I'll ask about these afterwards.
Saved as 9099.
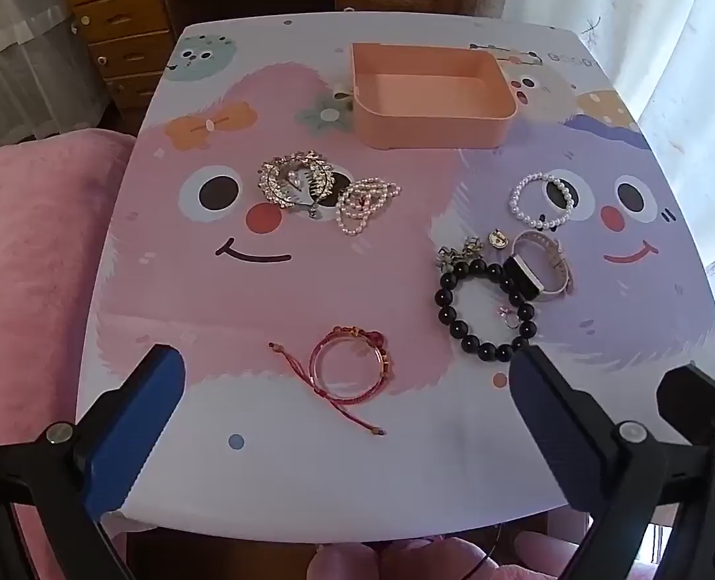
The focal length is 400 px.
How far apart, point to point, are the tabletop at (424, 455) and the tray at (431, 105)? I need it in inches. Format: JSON {"estimate_in": 14.6}
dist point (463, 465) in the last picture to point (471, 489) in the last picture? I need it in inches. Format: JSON {"estimate_in": 0.9}
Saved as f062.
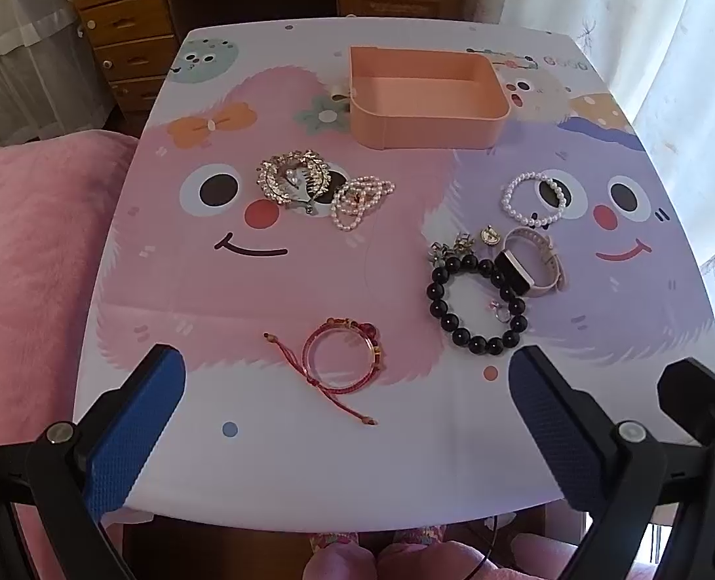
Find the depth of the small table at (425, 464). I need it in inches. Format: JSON {"estimate_in": 11.5}
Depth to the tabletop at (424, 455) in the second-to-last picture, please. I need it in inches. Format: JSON {"estimate_in": 11.5}
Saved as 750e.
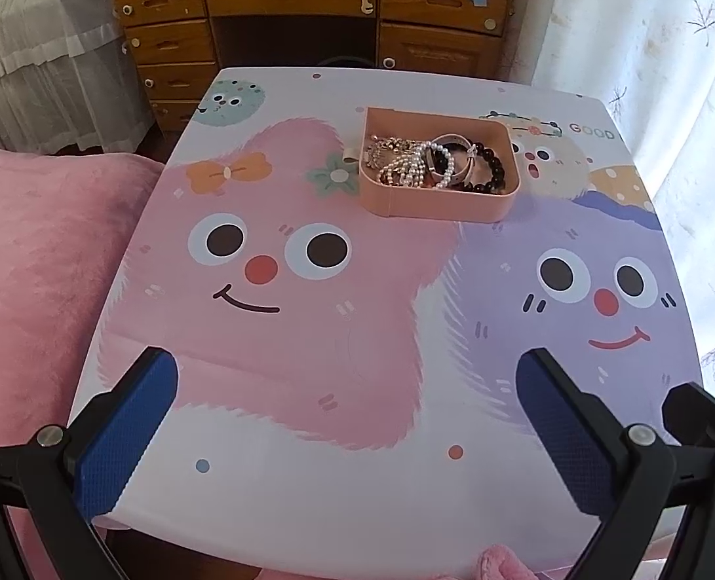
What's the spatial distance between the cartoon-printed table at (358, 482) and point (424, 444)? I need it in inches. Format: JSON {"estimate_in": 2.5}
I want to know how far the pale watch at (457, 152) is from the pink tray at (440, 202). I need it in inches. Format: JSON {"estimate_in": 4.5}
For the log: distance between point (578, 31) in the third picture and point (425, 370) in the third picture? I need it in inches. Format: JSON {"estimate_in": 24.7}
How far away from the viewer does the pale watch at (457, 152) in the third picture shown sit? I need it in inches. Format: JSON {"estimate_in": 18.8}
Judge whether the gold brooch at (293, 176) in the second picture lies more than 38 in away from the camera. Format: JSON {"estimate": false}
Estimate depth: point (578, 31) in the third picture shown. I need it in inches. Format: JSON {"estimate_in": 20.3}
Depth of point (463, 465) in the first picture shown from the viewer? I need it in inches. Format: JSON {"estimate_in": 11.4}
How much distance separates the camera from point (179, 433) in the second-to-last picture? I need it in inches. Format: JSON {"estimate_in": 11.6}
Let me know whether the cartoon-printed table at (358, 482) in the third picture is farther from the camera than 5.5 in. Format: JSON {"estimate": true}
